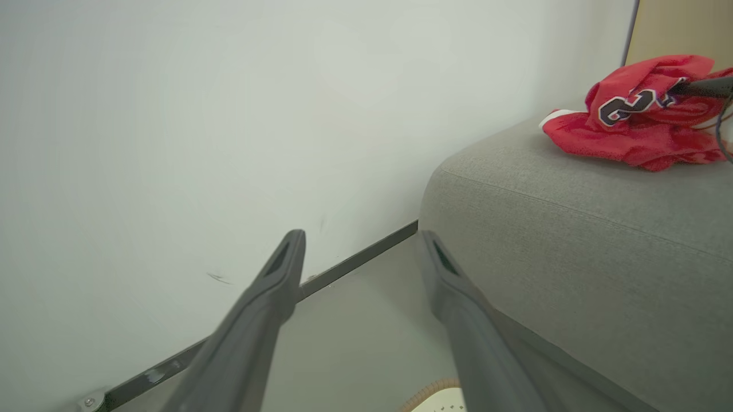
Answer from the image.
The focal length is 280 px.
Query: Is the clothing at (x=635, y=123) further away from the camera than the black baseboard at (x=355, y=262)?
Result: no
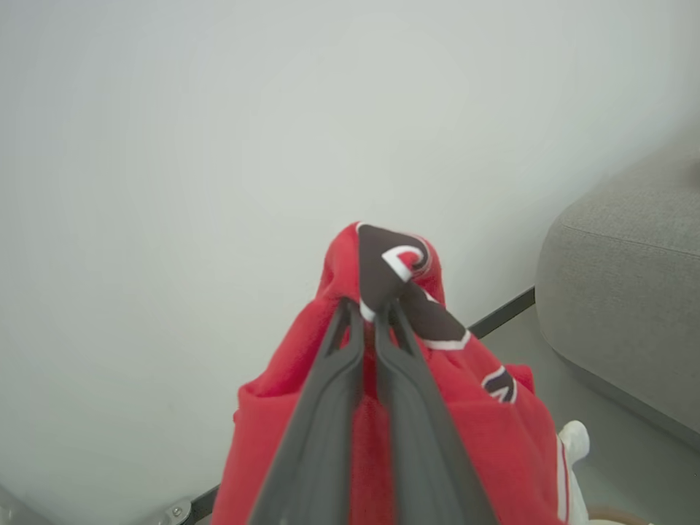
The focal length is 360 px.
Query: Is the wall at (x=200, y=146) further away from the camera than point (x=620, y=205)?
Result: yes
